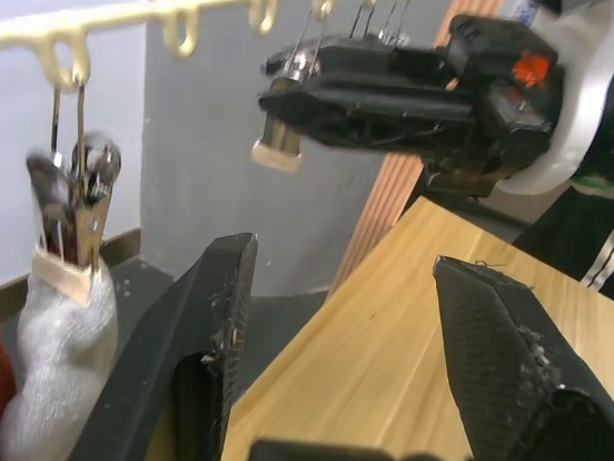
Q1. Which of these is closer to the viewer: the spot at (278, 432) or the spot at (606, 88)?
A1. spot at (606, 88)

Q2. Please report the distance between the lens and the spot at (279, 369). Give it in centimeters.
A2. 34.2

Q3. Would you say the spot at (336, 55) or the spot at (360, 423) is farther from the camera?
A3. spot at (360, 423)

